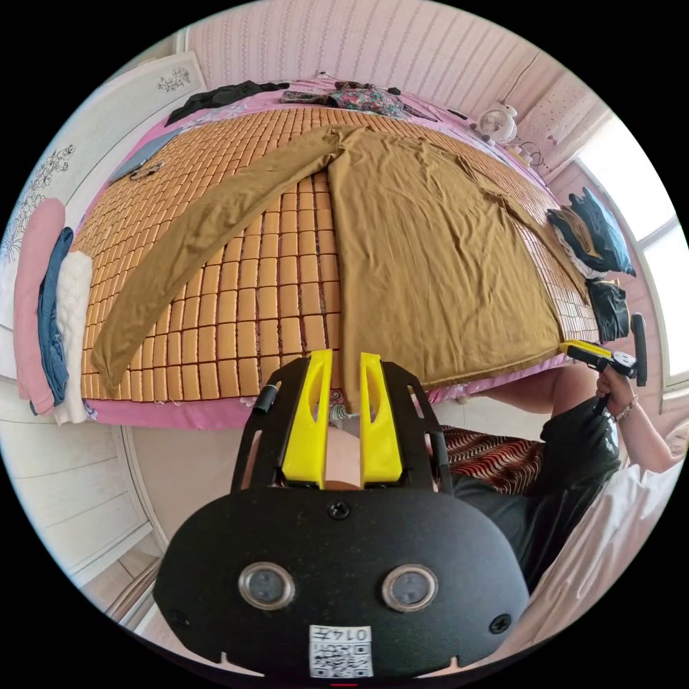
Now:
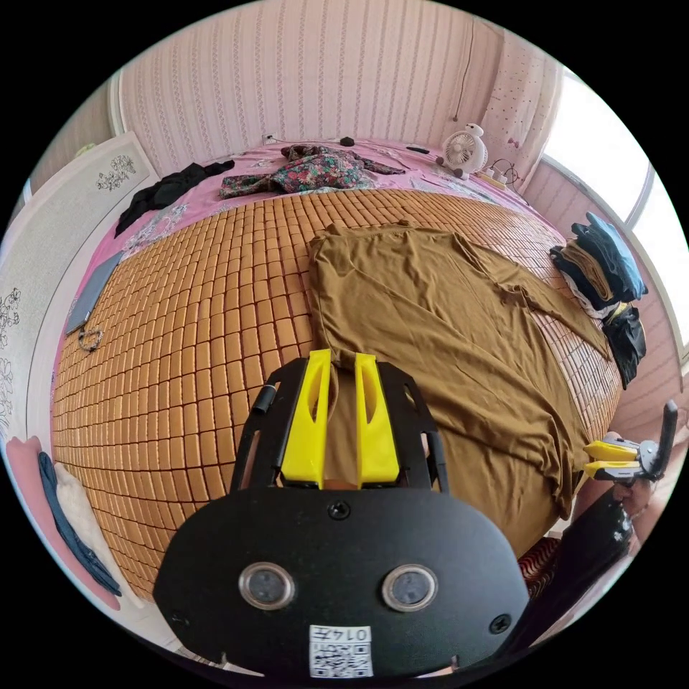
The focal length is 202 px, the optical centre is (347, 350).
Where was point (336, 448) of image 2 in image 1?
[352, 196]
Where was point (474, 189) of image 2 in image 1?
[494, 152]
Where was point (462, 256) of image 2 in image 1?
[461, 168]
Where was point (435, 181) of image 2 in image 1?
[461, 135]
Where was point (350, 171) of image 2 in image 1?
[391, 106]
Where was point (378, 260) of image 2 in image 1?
[397, 147]
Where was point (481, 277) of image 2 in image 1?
[472, 181]
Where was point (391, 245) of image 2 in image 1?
[409, 143]
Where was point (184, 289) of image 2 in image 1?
[255, 136]
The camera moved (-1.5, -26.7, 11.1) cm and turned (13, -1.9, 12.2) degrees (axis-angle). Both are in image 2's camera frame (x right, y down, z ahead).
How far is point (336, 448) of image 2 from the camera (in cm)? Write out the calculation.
Same point in image 1: (352, 196)
Lens distortion: too large to triangulate
Estimated depth ≈ 19.1 cm
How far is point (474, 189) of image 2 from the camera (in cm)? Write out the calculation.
Same point in image 1: (494, 152)
Lens distortion: too large to triangulate
Estimated depth ≈ 61.3 cm
